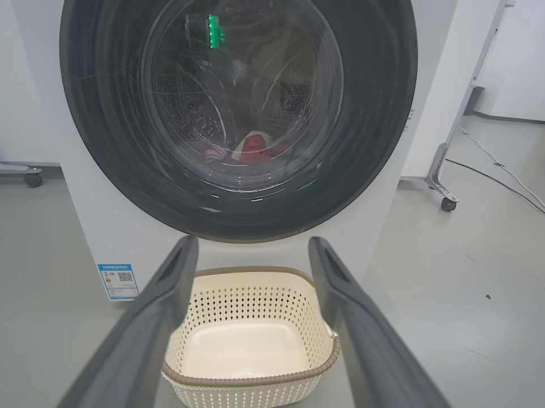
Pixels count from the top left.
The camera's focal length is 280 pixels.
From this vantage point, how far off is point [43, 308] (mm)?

About 546 millimetres

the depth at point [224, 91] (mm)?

About 440 millimetres

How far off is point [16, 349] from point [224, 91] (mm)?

About 601 millimetres

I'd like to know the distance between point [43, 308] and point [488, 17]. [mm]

About 1452 millimetres

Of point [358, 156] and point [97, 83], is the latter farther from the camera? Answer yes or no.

No

